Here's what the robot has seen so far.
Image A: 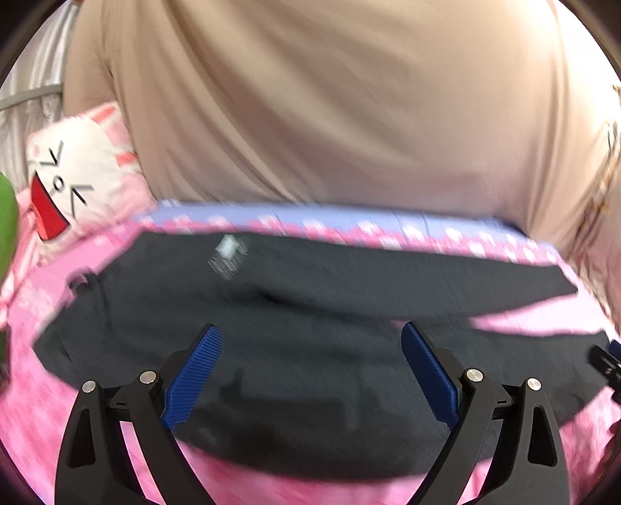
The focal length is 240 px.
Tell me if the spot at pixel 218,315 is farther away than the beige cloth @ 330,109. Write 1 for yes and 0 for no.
0

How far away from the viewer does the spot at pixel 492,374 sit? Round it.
17 centimetres

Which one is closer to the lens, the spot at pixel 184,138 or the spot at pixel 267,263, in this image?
the spot at pixel 267,263

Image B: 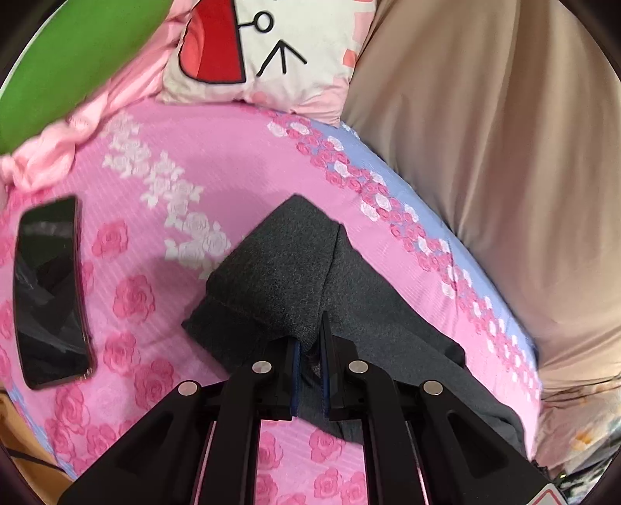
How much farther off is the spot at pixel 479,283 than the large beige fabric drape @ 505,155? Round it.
17 centimetres

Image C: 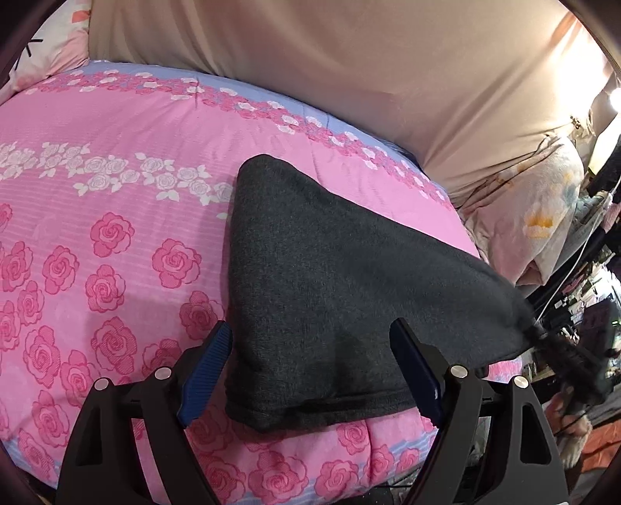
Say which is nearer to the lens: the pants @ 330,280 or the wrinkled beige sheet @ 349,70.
the pants

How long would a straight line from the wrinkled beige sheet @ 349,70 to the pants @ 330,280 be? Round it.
47 centimetres

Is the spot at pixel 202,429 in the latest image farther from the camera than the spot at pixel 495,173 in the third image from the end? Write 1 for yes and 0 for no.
0

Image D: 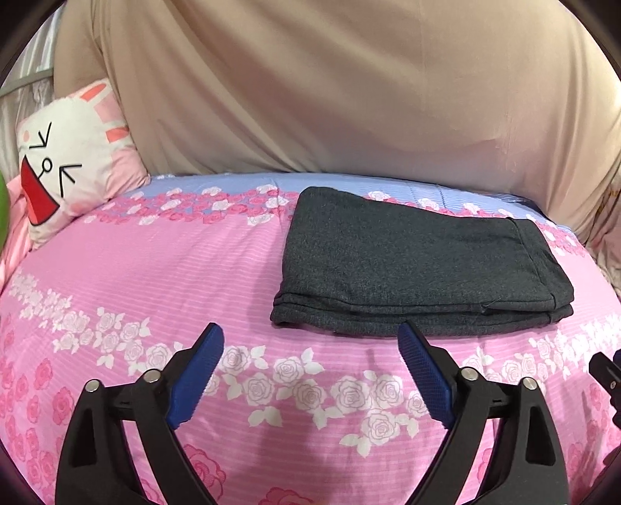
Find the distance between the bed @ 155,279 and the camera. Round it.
22 centimetres

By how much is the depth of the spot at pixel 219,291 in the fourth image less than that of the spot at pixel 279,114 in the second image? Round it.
16 centimetres

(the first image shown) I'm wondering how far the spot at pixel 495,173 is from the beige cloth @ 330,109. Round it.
37 centimetres

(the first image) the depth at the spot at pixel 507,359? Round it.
18 centimetres

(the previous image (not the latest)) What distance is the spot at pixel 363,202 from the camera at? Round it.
33 centimetres

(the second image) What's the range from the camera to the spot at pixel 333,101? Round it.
39 centimetres

